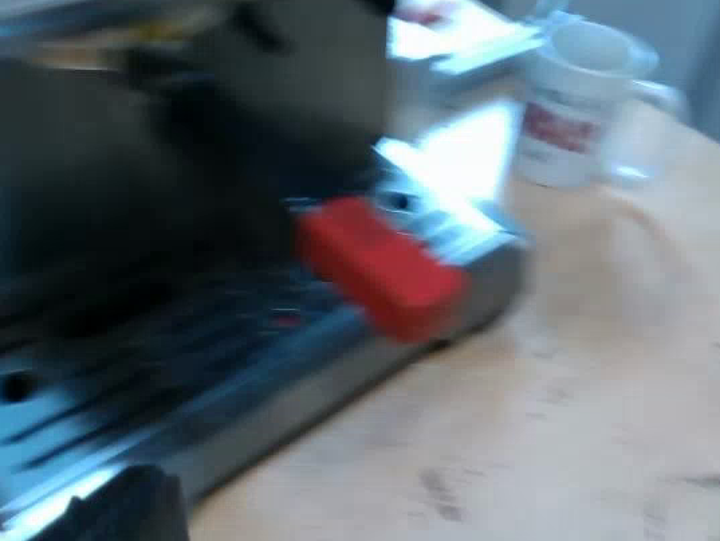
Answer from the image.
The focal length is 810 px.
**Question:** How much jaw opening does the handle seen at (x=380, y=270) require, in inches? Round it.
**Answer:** 1 inch

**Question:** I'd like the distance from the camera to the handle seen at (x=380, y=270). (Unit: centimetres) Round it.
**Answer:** 22 centimetres

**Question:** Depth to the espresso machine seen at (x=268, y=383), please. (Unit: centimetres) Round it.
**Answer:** 37 centimetres

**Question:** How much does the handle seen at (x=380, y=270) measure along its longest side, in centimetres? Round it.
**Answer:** 5 centimetres

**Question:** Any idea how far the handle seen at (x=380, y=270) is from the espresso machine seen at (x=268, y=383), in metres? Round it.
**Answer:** 0.16 metres

